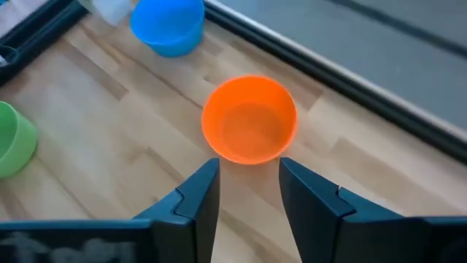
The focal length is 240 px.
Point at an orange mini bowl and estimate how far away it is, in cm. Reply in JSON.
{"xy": [249, 131], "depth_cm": 33.7}
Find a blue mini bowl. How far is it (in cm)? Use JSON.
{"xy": [168, 26], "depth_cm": 42.0}
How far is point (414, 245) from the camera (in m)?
0.040
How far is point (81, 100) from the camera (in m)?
0.393
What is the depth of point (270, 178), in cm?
31.2
